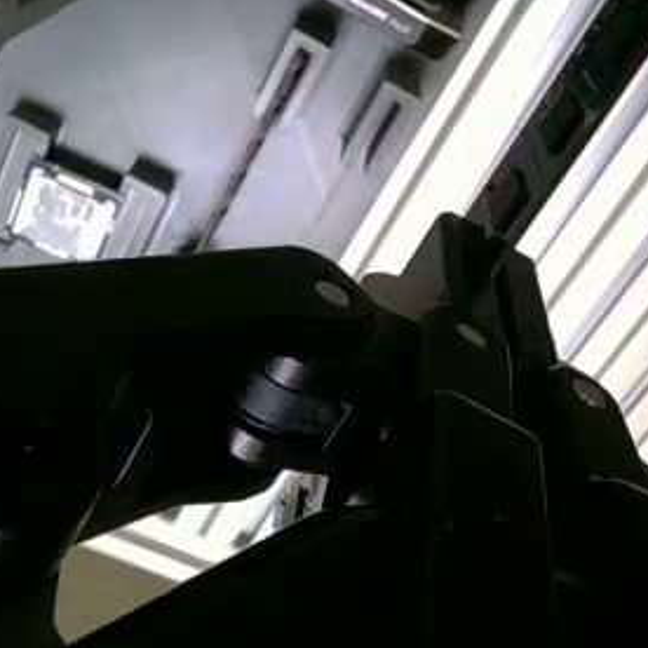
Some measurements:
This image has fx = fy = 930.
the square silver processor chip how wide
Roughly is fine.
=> about 4 cm
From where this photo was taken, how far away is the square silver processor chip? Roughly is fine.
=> about 36 cm
